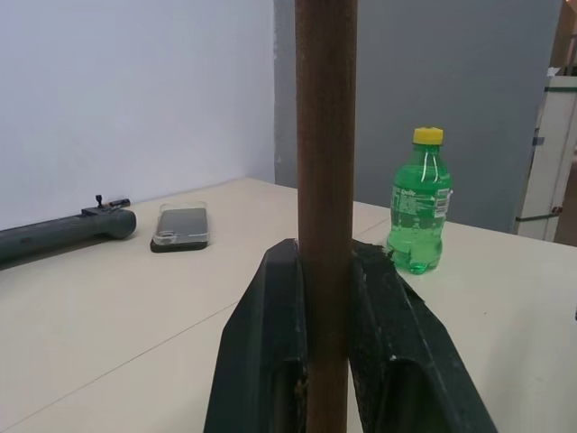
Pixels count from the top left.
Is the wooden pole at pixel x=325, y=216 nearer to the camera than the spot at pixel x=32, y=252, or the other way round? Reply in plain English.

I'd say the wooden pole at pixel x=325, y=216.

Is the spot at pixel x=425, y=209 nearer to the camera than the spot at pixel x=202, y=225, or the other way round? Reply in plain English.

I'd say the spot at pixel x=425, y=209.

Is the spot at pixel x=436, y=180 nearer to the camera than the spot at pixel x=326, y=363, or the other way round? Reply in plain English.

I'd say the spot at pixel x=326, y=363.

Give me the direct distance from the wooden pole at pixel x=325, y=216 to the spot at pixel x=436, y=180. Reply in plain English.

I get 12.8 inches.

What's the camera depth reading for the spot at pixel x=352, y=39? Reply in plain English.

Estimated at 2.8 inches.

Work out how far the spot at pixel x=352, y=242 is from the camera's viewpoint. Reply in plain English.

It's 3.3 inches away.

